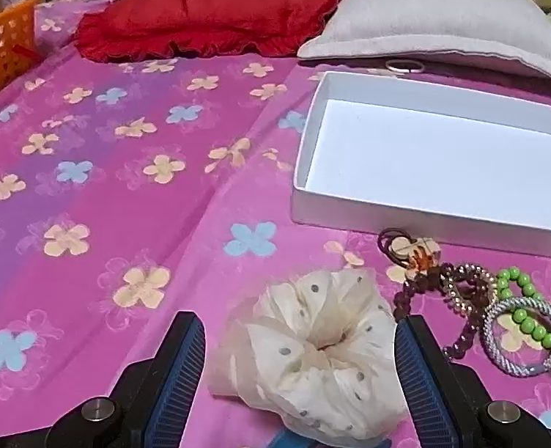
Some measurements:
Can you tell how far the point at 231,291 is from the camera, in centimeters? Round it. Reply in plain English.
Relative to the camera, the point at 231,291 sits at a depth of 29 centimeters.
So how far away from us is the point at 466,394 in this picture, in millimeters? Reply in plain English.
The estimated depth of the point at 466,394 from the camera is 82 millimeters.
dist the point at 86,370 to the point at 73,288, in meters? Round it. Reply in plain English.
A string stretched from the point at 86,370 to the point at 73,288 would measure 0.07 meters.
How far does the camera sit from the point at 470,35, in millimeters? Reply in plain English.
The point at 470,35 appears at a camera distance of 492 millimeters.
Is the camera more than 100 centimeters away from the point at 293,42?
no
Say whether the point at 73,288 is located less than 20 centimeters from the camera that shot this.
no
